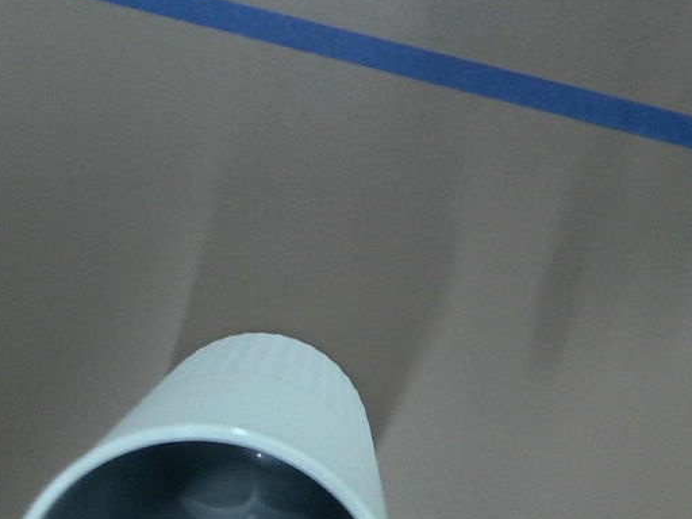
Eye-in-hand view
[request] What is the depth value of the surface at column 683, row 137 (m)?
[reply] 0.212m.
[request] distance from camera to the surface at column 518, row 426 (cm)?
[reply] 22.4cm.
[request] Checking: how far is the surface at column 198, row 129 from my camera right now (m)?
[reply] 0.211m.
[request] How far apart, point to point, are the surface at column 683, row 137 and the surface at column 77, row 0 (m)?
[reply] 0.209m.
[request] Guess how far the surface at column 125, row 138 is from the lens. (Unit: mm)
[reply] 211mm.
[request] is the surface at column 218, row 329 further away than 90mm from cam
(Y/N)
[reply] Y.
